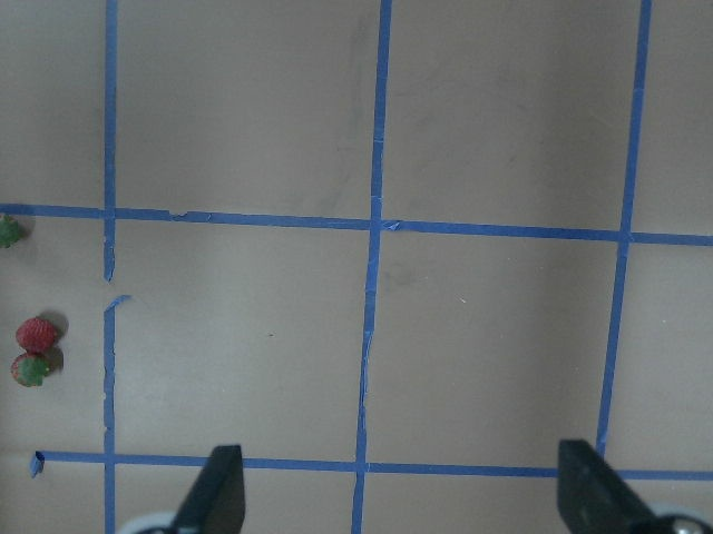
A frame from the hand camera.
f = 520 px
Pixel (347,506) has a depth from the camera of 0.51 meters.
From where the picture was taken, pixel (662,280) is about 0.49 meters away.
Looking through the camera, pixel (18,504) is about 0.50 meters away.
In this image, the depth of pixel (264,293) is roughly 0.48 meters.
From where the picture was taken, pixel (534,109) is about 0.47 meters away.
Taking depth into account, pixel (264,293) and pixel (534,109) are 0.30 meters apart.
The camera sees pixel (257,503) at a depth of 0.50 meters.
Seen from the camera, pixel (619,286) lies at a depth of 0.49 meters.
